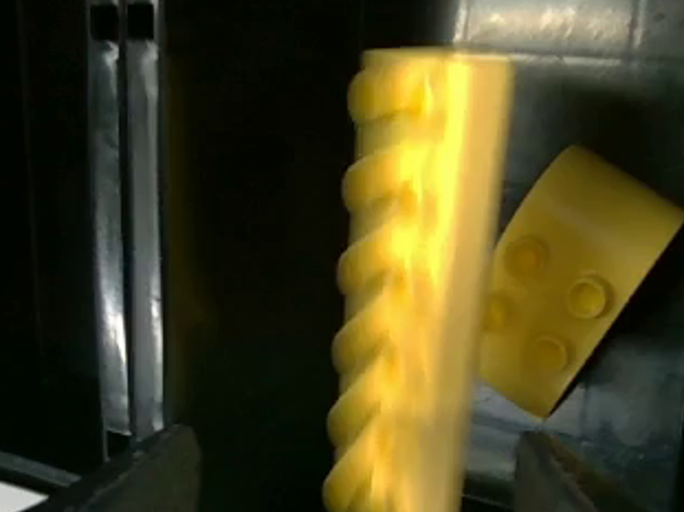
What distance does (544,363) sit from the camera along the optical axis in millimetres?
185

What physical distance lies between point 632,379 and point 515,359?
0.04 m

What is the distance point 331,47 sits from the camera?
0.706ft

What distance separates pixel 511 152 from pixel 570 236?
3.7 centimetres

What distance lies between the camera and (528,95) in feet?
0.69

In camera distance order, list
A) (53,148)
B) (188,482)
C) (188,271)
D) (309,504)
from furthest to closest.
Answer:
1. (53,148)
2. (309,504)
3. (188,271)
4. (188,482)

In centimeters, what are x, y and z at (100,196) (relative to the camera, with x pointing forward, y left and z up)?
(17.9, 4.9, 1.2)

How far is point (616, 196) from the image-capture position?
7.35 inches

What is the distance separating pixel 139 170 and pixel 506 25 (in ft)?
0.31

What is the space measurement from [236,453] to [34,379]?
12.7cm

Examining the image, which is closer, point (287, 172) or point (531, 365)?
point (531, 365)

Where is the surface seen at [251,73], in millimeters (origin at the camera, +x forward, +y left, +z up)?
(189, 19, 38)

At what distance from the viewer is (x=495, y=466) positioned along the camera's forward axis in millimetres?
229

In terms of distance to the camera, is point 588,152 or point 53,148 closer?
point 588,152

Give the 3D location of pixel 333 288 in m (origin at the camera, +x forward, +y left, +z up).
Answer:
(0.235, 0.002, -0.009)

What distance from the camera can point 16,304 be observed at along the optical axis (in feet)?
0.96

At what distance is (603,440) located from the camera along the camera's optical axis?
0.698 ft

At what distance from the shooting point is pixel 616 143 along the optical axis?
20.1 centimetres

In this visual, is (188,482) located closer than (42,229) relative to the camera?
Yes

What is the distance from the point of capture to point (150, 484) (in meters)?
0.13

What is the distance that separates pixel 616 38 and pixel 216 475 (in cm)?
13.6

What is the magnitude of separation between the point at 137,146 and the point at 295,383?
79mm

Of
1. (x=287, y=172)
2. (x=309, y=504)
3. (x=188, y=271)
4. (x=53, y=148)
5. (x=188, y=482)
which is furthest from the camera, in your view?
(x=53, y=148)
